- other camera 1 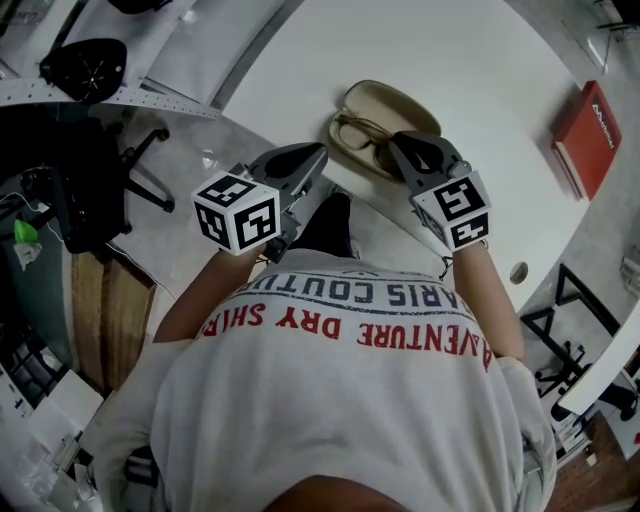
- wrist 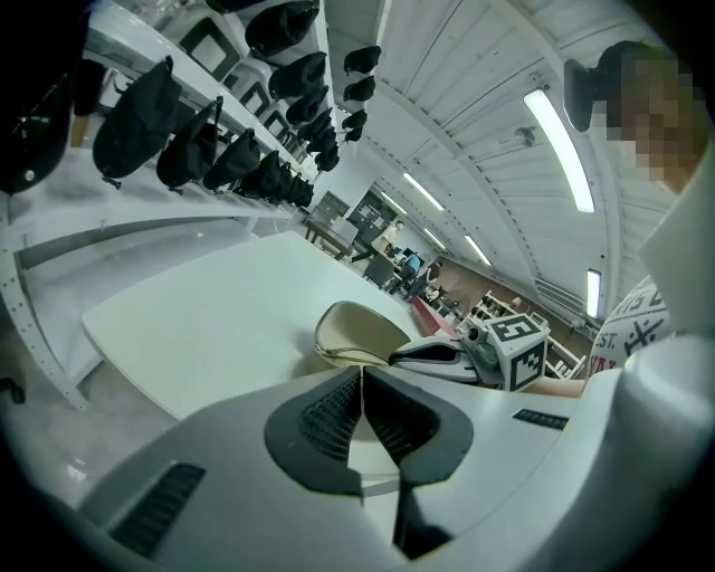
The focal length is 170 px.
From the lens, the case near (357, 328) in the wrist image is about 24.0 centimetres away.
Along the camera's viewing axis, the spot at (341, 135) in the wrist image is 136.2 centimetres out.
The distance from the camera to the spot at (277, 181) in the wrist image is 71.9 centimetres.
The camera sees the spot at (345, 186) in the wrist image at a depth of 415.5 centimetres.
